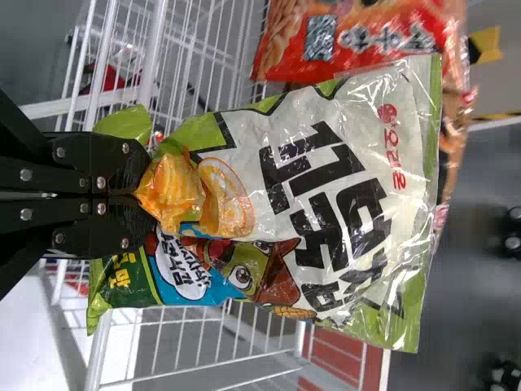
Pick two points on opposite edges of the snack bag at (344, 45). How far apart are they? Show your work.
True size ≈ 21.2 cm
Opposite edges: (259, 45), (464, 45)
Apparent size = 464 − 259 = 205 px
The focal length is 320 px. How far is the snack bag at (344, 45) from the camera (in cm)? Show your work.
Depth = focal length × true size ÷ apparent size = 320 × 21.2 ÷ 205 = 33.1 cm
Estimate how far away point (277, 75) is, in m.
0.356
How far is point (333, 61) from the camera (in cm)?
33.5
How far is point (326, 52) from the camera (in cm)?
33.5
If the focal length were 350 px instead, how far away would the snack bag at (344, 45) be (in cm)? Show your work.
Depth = focal length × true size ÷ apparent size = 350 × 21.2 ÷ 205 = 36.2 cm
